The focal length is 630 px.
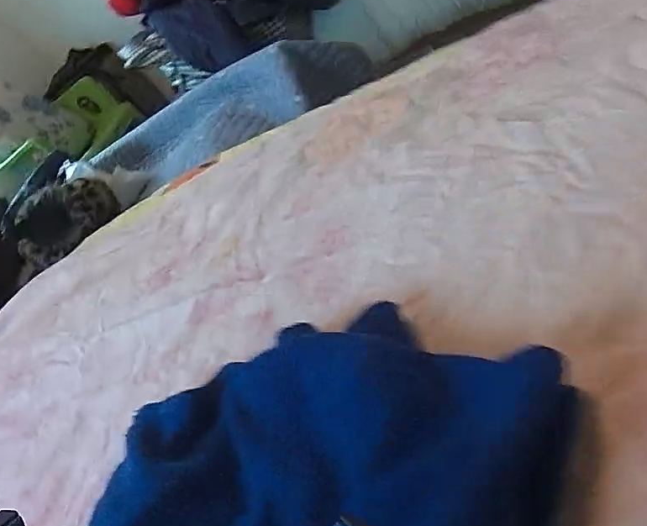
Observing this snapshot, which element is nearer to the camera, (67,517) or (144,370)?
(67,517)

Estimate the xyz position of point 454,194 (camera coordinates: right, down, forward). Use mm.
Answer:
(73, -39, 341)

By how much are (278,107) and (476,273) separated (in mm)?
524

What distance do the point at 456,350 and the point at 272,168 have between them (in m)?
0.294

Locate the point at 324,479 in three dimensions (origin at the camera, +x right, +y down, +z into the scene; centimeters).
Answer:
(0.2, 8.0, 22.3)

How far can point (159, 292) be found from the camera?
47.5 centimetres

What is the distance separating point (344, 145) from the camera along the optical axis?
18.32 inches

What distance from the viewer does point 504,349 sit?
0.807 feet

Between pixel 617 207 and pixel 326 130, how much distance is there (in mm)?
288

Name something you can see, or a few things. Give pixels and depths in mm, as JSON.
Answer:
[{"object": "folded dark-blue knitted garment", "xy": [328, 486], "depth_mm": 218}, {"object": "pink bed", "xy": [571, 166], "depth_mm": 297}]

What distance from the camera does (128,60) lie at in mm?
1604

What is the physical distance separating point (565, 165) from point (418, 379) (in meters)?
0.147

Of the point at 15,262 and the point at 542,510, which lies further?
the point at 15,262

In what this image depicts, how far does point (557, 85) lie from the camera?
35.0 cm

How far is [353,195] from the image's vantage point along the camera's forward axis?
40.4cm

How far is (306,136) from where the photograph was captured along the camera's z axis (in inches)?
20.45

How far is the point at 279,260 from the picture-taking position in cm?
40.2

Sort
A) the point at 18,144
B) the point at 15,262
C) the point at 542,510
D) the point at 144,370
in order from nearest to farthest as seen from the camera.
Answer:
the point at 542,510
the point at 144,370
the point at 15,262
the point at 18,144
